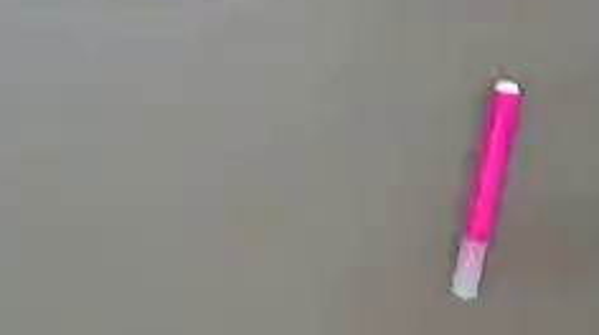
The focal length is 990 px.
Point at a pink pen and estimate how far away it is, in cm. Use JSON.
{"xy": [506, 95], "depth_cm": 57.4}
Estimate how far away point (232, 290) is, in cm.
61.0
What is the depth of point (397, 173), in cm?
59.4
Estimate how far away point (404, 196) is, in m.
0.596
